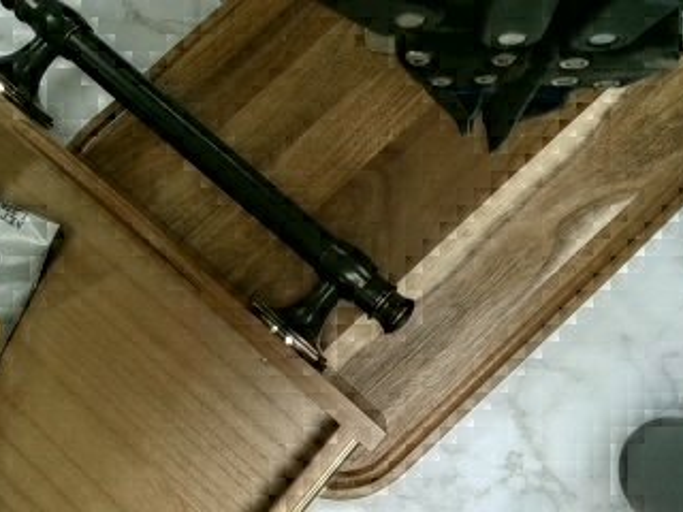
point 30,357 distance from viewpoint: 41.2 centimeters
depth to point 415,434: 41.3 centimeters
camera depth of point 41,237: 38.7 centimeters
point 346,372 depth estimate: 41.8 centimeters
